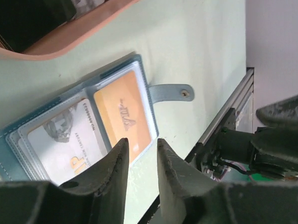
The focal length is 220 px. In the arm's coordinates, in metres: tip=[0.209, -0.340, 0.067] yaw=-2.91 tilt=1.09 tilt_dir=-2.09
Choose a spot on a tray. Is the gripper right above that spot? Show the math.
Tray: pixel (46, 48)
Where the gripper would land: (96, 133)
Error right in the picture ≈ -0.048 m
Error up in the picture ≈ 0.061 m
Picture right, in the arm's axes = (cos(yaw), sin(yaw)) = (cos(-2.91), sin(-2.91)) = (-0.973, -0.230)
Picture up, in the arm's axes = (-sin(yaw), cos(yaw)) = (0.230, -0.973)
Move = error right * picture right + error up * picture up = -0.048 * (-0.973, -0.230) + 0.061 * (0.230, -0.973) = (0.061, -0.048) m
New position = tip + move = (0.209, -0.340) + (0.061, -0.048) = (0.270, -0.388) m
Distance to move = sqrt(0.061^2 + (-0.048)^2) = 0.078 m
Lined up (within 0.02 m)? 0.078 >= 0.02, so no
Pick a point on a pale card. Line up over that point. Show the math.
Pale card: pixel (61, 141)
Where the gripper would land: (96, 133)
Error right in the picture ≈ -0.032 m
Error up in the picture ≈ 0.000 m
Picture right, in the arm's axes = (cos(yaw), sin(yaw)) = (cos(-2.91), sin(-2.91)) = (-0.973, -0.230)
Picture up, in the arm's axes = (-sin(yaw), cos(yaw)) = (0.230, -0.973)
Move = error right * picture right + error up * picture up = -0.032 * (-0.973, -0.230) + 0.000 * (0.230, -0.973) = (0.031, 0.007) m
New position = tip + move = (0.209, -0.340) + (0.031, 0.007) = (0.240, -0.333) m
Distance to move = sqrt(0.031^2 + 0.007^2) = 0.032 m
Lined up already (within 0.02 m)? 0.032 >= 0.02, so no
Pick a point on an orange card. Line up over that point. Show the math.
Orange card: pixel (124, 114)
Where the gripper would land: (96, 133)
Error right in the picture ≈ 0.035 m
Error up in the picture ≈ 0.011 m
Picture right, in the arm's axes = (cos(yaw), sin(yaw)) = (cos(-2.91), sin(-2.91)) = (-0.973, -0.230)
Picture up, in the arm's axes = (-sin(yaw), cos(yaw)) = (0.230, -0.973)
Move = error right * picture right + error up * picture up = 0.035 * (-0.973, -0.230) + 0.011 * (0.230, -0.973) = (-0.032, -0.019) m
New position = tip + move = (0.209, -0.340) + (-0.032, -0.019) = (0.177, -0.359) m
Distance to move = sqrt((-0.032)^2 + (-0.019)^2) = 0.037 m
Lined up already (within 0.02 m)? 0.037 >= 0.02, so no
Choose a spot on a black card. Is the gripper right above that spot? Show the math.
Black card: pixel (16, 16)
Where the gripper would land: (96, 133)
Error right in the picture ≈ -0.054 m
Error up in the picture ≈ 0.080 m
Picture right, in the arm's axes = (cos(yaw), sin(yaw)) = (cos(-2.91), sin(-2.91)) = (-0.973, -0.230)
Picture up, in the arm's axes = (-sin(yaw), cos(yaw)) = (0.230, -0.973)
Move = error right * picture right + error up * picture up = -0.054 * (-0.973, -0.230) + 0.080 * (0.230, -0.973) = (0.071, -0.065) m
New position = tip + move = (0.209, -0.340) + (0.071, -0.065) = (0.280, -0.405) m
Distance to move = sqrt(0.071^2 + (-0.065)^2) = 0.096 m
Lined up (within 0.02 m)? 0.096 >= 0.02, so no
